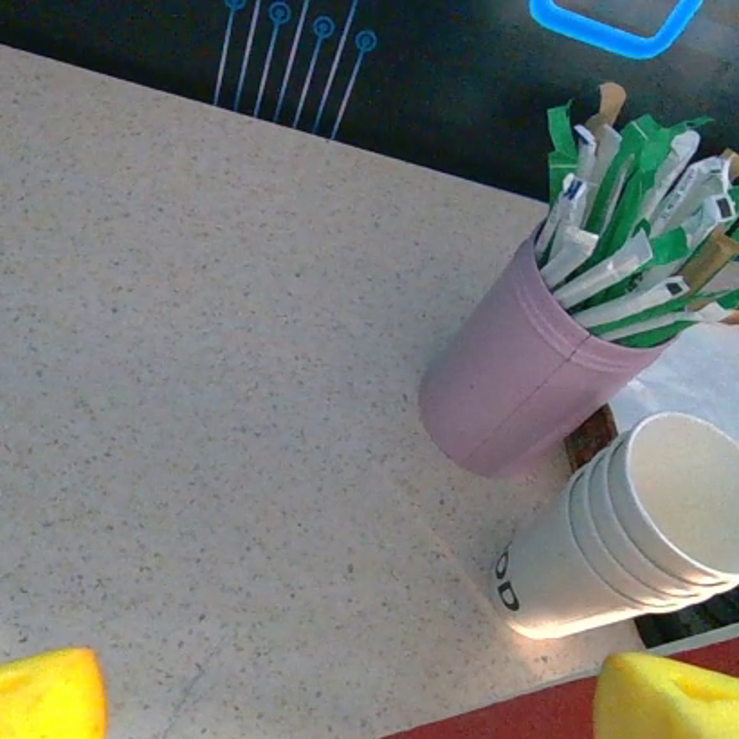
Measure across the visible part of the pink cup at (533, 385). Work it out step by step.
Actual span ≈ 9.6 cm
Edges: (464, 325), (579, 424)
Span in the image = √((579 - 464)² + (424 - 325)²) = 152 px
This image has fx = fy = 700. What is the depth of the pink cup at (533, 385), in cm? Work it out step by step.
Depth = focal length × actual span / span in the image = 700 × 9.6 / 152 = 44.2 cm
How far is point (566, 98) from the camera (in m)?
0.620
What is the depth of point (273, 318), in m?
0.513
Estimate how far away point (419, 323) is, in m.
0.555
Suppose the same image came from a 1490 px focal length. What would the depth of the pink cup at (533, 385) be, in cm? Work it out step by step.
Depth = focal length × actual span / span in the image = 1490 × 9.6 / 152 = 94.1 cm
